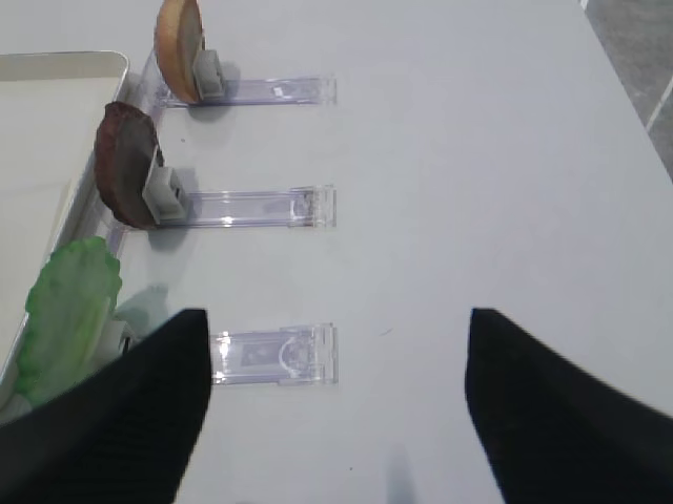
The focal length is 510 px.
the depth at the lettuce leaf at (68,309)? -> approx. 0.278 metres
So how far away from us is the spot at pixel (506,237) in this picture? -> approx. 0.391 metres
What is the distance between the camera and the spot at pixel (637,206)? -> approx. 0.405 metres
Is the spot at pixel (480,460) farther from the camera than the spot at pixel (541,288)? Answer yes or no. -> no
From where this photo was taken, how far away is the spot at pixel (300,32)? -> approx. 0.563 metres
